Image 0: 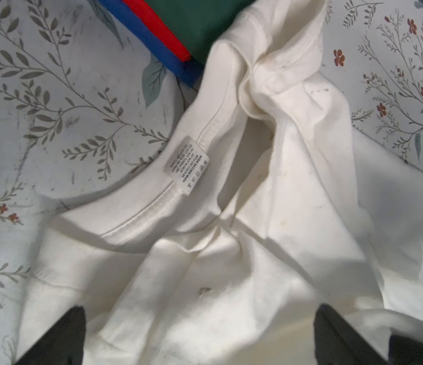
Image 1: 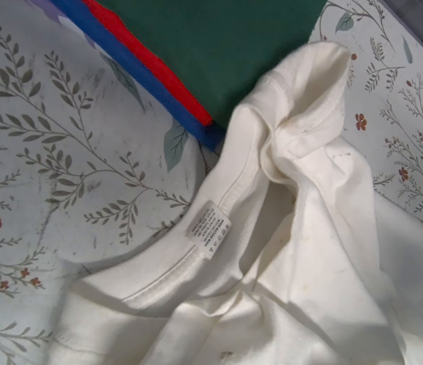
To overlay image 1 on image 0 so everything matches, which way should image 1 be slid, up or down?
up
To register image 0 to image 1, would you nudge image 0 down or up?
down
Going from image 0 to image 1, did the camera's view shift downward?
no
